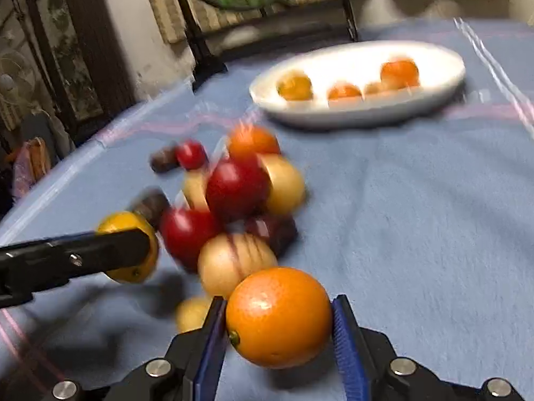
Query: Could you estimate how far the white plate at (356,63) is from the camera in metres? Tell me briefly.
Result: From where the picture was taken, the white plate at (356,63) is about 0.437 metres away.
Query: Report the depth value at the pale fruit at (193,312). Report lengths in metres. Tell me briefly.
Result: The estimated depth of the pale fruit at (193,312) from the camera is 0.155 metres.
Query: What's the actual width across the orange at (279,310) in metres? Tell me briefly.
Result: A grasp on the orange at (279,310) requires a jaw opening of about 0.036 metres.
